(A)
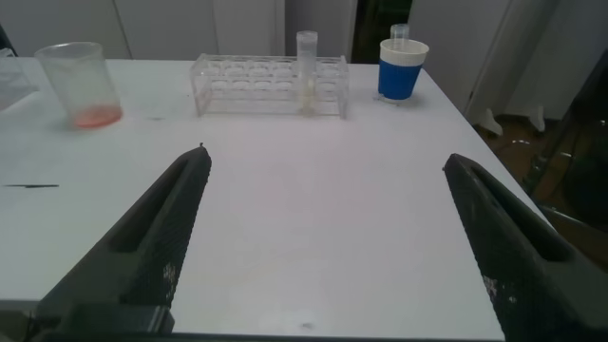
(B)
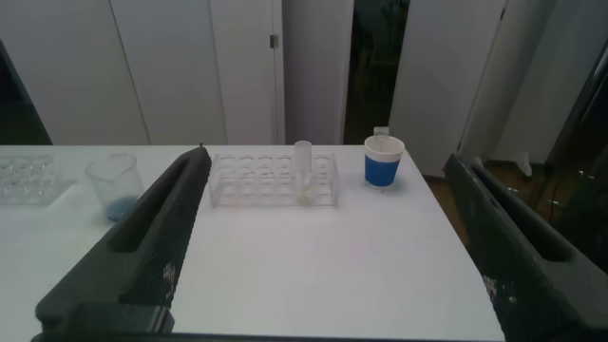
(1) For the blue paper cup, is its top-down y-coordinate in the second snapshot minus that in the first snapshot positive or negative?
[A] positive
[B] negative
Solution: A
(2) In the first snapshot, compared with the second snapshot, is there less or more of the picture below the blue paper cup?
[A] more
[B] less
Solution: A
